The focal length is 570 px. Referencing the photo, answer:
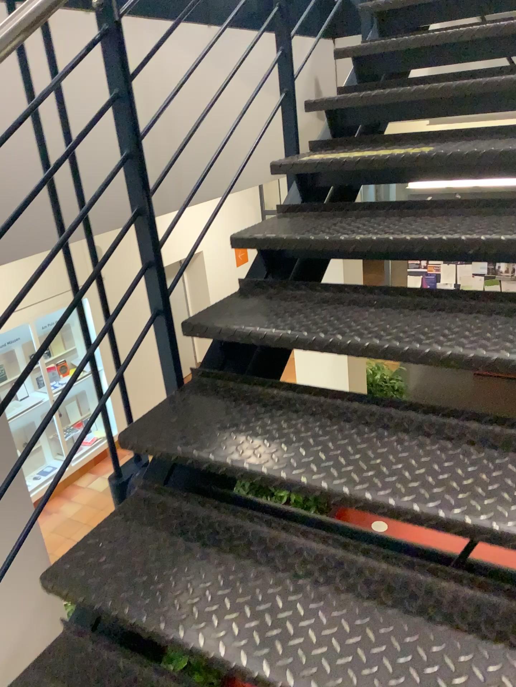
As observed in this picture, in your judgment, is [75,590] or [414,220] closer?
[75,590]

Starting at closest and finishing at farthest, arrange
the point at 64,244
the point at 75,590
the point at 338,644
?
1. the point at 338,644
2. the point at 75,590
3. the point at 64,244

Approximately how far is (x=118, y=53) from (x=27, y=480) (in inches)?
56.7

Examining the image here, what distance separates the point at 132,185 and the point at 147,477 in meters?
0.74

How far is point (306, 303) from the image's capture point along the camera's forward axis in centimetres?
154

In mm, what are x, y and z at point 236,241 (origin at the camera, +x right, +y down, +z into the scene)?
(-59, -275, 1661)

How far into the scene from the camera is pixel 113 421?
59.4 inches

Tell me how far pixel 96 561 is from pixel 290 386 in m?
0.61

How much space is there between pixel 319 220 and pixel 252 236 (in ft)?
0.69

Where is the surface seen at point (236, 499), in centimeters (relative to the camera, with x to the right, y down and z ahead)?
(-5, 40, 139)

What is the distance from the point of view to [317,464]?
115cm

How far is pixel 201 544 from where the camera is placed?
4.02 ft

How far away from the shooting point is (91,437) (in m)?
1.69

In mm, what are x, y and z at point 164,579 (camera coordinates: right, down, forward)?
(-185, 487, 1138)

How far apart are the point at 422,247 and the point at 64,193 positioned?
4.92ft

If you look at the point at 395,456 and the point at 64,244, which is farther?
the point at 64,244

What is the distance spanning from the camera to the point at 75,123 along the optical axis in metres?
2.36

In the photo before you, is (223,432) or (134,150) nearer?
(223,432)

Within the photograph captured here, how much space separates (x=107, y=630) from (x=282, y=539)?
429 mm

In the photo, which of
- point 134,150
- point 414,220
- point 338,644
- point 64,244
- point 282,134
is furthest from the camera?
point 282,134

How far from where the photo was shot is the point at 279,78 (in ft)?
6.86

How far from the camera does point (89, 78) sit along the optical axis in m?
2.53

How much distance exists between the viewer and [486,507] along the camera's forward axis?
0.98 m
